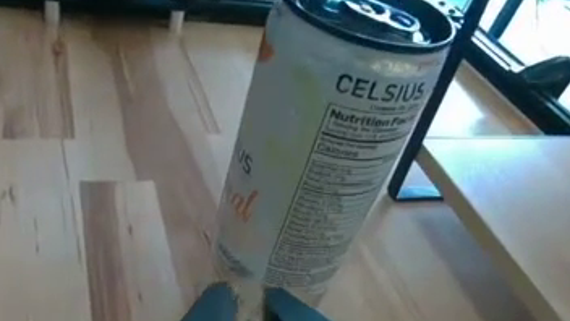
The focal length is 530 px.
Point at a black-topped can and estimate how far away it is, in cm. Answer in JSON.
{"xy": [357, 38], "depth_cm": 14.1}
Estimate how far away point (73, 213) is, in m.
0.291
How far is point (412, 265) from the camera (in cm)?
31.3
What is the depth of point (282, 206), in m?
0.182
